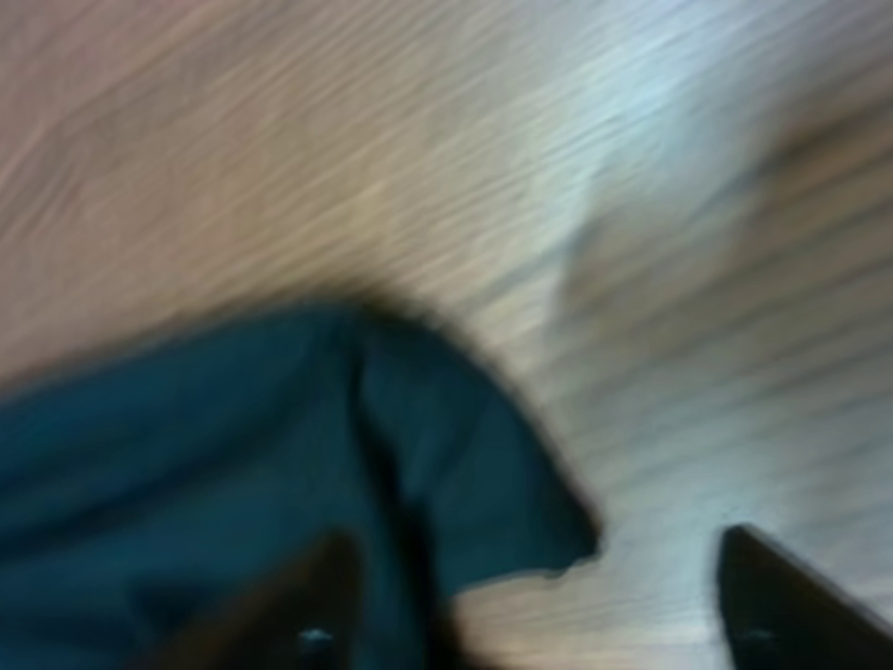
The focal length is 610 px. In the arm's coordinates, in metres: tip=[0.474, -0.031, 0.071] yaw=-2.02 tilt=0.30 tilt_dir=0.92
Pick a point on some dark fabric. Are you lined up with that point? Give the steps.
Dark fabric: pixel (155, 477)
Spot straight below the gripper: (618, 364)
Offset right in the picture ≈ -0.178 m
Offset up in the picture ≈ -0.071 m
Picture right, in the arm's axes = (cos(yaw), sin(yaw)) = (cos(-2.02), sin(-2.02)) = (-0.434, -0.901)
Picture up, in the arm's axes = (-sin(yaw), cos(yaw)) = (0.901, -0.434)
Move = offset right × picture right + offset up × picture up = -0.178 × (-0.434, -0.901) + (-0.071) × (0.901, -0.434) = (0.013, 0.191) m
Goal = tip + move = (0.474, -0.031) + (0.013, 0.191) = (0.487, 0.160) m
Length of the move = √(0.013² + 0.191²) = 0.191 m
Lined up (within 0.02 m)? 0.191 ≥ 0.02, so no
